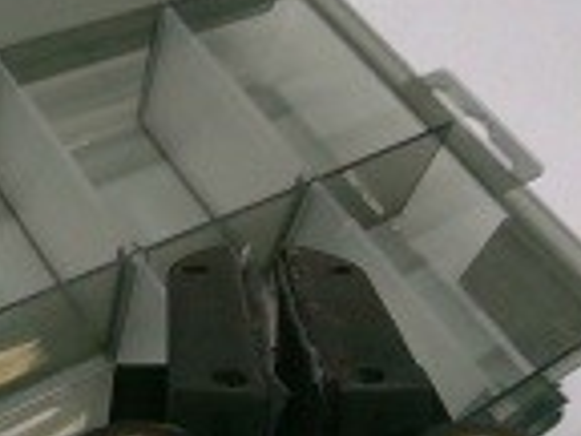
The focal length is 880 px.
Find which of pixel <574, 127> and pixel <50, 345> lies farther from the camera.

Pixel <574, 127> lies farther out.

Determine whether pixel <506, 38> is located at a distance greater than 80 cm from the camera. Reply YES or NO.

NO.

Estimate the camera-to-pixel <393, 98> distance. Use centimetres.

About 24.1 cm.

